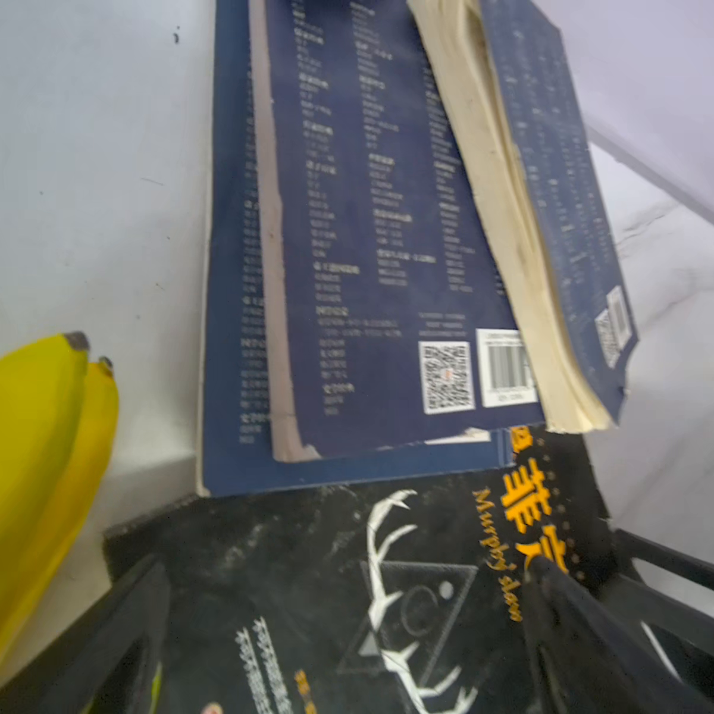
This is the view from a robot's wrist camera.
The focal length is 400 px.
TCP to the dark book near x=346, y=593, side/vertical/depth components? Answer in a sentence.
Along the gripper's own axes, the dark book near x=346, y=593 is offset from the fingertips by 0.0 cm left, 5.6 cm down and 3.6 cm forward.
